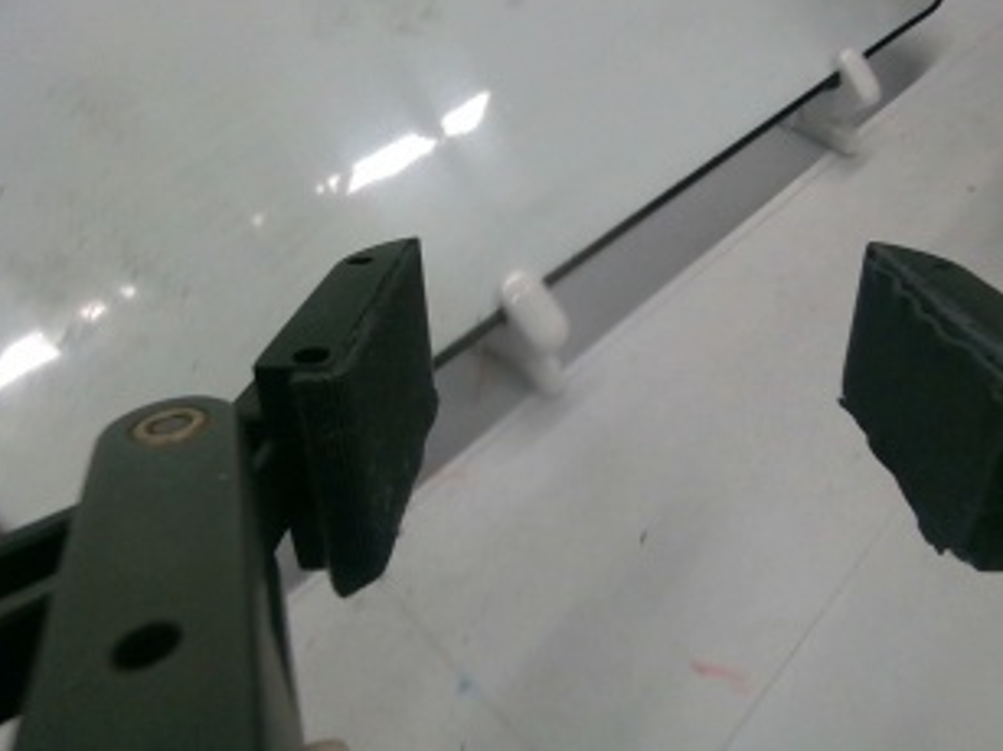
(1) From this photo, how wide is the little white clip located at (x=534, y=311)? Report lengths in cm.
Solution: I'd say 1.4cm.
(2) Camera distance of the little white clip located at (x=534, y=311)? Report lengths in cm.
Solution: Around 18.5cm.
